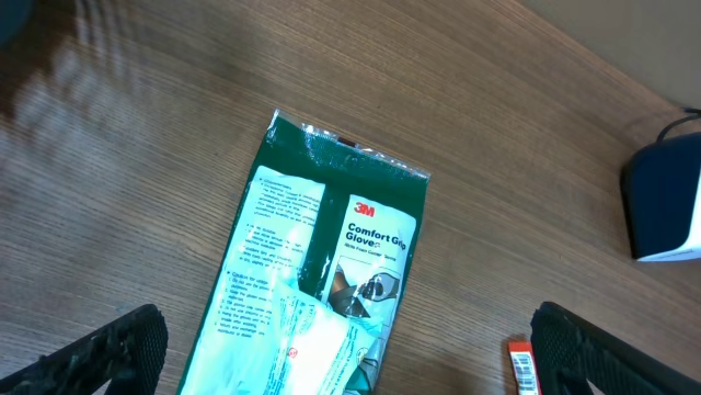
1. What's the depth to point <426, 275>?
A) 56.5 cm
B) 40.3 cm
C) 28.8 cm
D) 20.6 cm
C
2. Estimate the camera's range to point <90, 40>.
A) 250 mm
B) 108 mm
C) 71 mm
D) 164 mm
A
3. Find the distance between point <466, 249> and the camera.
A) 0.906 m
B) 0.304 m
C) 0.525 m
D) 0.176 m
B
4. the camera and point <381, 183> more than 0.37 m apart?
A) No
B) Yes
A
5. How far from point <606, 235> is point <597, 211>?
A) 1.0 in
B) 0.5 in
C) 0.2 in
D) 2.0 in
A
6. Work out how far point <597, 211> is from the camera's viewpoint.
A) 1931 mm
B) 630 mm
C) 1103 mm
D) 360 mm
D
